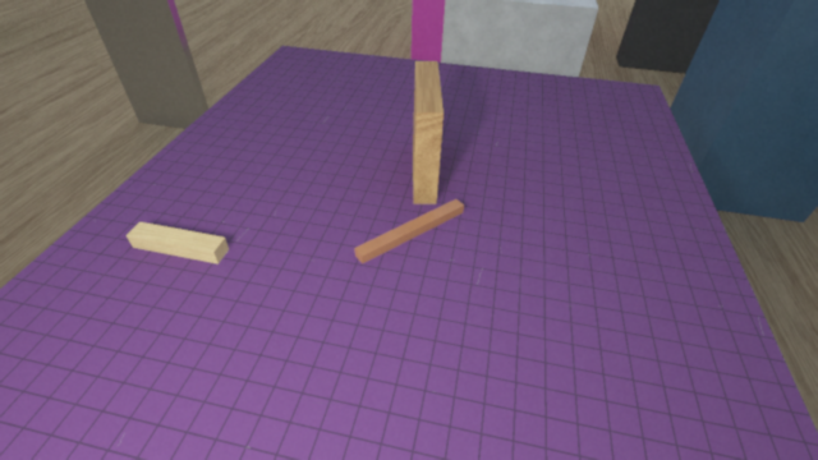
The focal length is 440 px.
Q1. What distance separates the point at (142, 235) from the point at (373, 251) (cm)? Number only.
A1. 20.6

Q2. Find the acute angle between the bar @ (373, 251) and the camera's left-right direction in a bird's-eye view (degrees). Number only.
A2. 37

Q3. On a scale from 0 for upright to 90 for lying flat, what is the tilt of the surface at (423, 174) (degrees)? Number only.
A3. 0

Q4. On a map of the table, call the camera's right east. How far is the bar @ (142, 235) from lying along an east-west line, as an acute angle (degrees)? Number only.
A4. 13

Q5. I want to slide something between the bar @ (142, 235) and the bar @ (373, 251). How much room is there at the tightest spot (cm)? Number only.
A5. 11.6

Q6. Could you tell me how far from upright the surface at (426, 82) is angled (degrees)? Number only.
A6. 90

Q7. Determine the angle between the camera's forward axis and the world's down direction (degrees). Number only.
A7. 47

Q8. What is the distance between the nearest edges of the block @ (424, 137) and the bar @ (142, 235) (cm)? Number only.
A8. 18.2

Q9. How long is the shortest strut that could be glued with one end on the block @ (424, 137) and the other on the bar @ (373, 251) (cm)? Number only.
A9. 1.5

